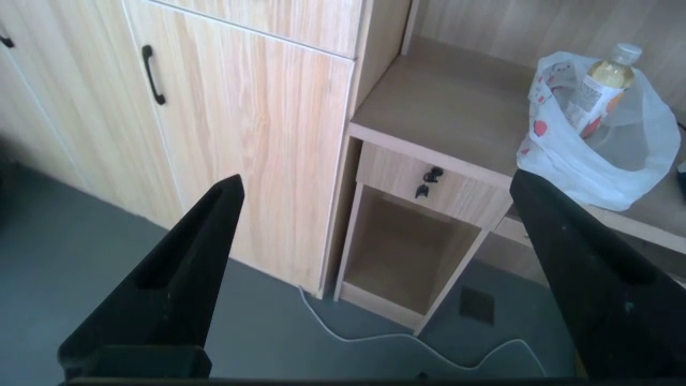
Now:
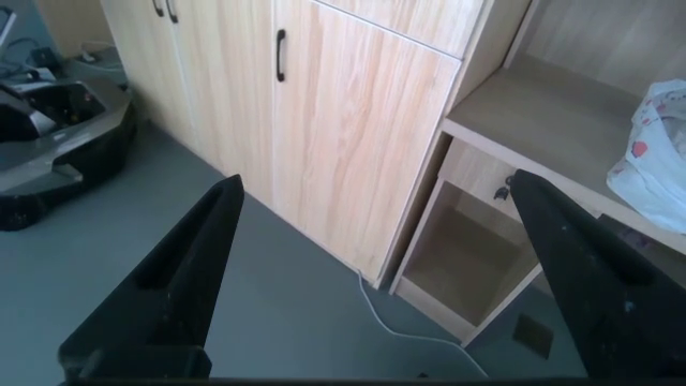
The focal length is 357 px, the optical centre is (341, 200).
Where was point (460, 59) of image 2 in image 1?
[352, 59]
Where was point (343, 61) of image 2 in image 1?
[227, 74]
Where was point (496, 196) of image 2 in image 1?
[418, 194]
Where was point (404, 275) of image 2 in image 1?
[345, 280]
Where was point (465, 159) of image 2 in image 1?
[379, 161]
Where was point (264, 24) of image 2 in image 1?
[124, 41]
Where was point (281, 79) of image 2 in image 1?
[161, 102]
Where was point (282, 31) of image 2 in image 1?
[147, 47]
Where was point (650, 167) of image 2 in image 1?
[552, 145]
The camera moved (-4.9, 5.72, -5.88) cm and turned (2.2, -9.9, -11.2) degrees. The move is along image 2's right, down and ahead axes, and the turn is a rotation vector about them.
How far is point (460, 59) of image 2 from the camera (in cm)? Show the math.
Same point in image 1: (352, 59)
Lens distortion: small
Without the rotation = (352, 59) rotated by (-2.2, 9.9, 11.2) degrees = (440, 82)
Parallax in y = 82 − 59 = 23 px
Pixels from centre = 82 − 200 = -118 px
Depth = (focal length × move down − pixels from centre × move ahead) / parallax = (357 × 5.72 − (-118) × (-5.88)) / 23 = (2042.04 − 693.84) / 23 = 1348.2 / 23 = 58.6 cm
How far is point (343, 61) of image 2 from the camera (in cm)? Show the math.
Same point in image 1: (227, 74)
Lens distortion: small
Without the rotation = (227, 74) rotated by (-2.2, 9.9, 11.2) degrees = (316, 80)
Parallax in x = 316 − 343 = -27 px
Pixels from centre = 316 − 341 = -25 px
Depth = (focal length × move right − pixels from centre × move ahead) / parallax = (357 × (-4.9) − (-25) × (-5.88)) / (-27) = (-1749.3 − 147) / (-27) = -1896.3 / (-27) = 70.2 cm
